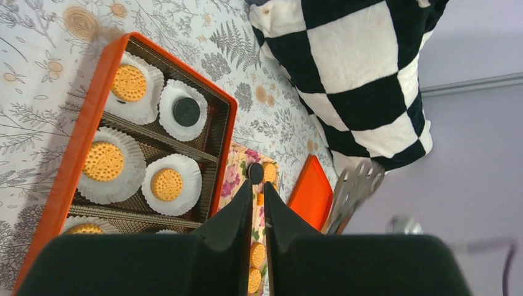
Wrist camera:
If the gripper sweeps from the far left of the camera view to the far right, does it pass the golden cookie at (104, 163) after or before passing its current position?
Before.
Where would you grab the golden cookie at (104, 163), its left or right side, to pull it in toward the middle of the image?
Right.
Pushing it away from the image centre, which direction does the orange cookie at (168, 181) go: left or right?
Left.
If you counted objects on each side of the photo's vertical midline, which side's count, left or right, would leave out the orange cookie at (168, 181)?
Right.
